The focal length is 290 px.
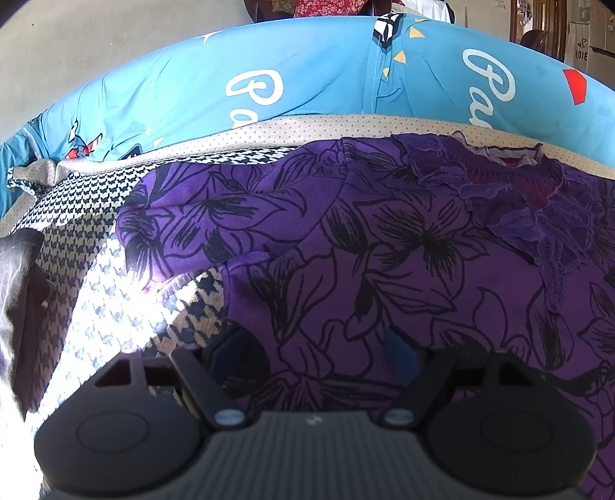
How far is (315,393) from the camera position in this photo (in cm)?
14.7

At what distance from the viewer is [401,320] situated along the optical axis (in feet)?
0.55

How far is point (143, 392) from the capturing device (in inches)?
2.49

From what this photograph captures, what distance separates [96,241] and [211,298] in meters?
0.19

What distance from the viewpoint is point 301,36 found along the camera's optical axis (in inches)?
11.00

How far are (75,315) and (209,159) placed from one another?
253mm

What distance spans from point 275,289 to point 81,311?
18.8 centimetres

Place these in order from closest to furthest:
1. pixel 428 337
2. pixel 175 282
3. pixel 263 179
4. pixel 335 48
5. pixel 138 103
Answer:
pixel 428 337, pixel 175 282, pixel 263 179, pixel 335 48, pixel 138 103

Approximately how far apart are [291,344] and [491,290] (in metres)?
0.14

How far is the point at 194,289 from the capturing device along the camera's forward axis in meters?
0.21

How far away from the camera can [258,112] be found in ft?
1.07

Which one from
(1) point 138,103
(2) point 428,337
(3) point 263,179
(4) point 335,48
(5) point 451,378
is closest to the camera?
(5) point 451,378

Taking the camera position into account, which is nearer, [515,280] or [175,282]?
[515,280]

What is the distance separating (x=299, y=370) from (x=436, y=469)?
0.392ft

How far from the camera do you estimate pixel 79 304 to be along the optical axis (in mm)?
201

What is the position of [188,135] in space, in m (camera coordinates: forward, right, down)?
(0.344, -0.174, -0.182)

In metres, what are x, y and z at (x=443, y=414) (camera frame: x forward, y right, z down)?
(0.058, 0.031, 0.036)

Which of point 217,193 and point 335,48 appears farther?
point 335,48

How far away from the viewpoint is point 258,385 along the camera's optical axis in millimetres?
154

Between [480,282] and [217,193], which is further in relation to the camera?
[217,193]

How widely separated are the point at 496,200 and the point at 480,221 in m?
0.03

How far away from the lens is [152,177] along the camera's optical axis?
0.639 feet

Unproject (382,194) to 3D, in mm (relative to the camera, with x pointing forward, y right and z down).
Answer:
(212, 53, -55)
